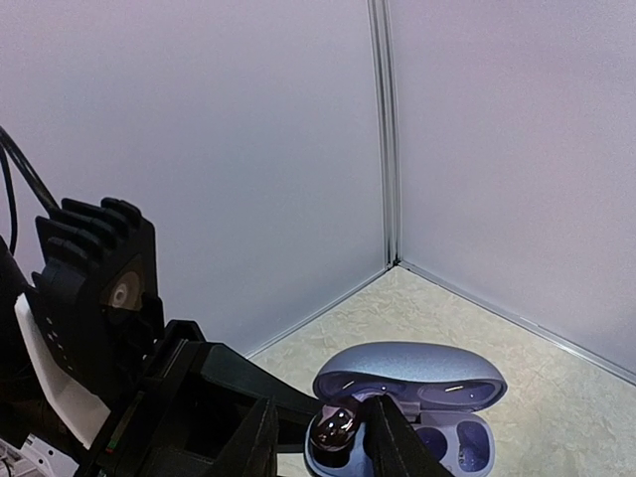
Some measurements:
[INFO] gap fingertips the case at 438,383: 3.5 cm
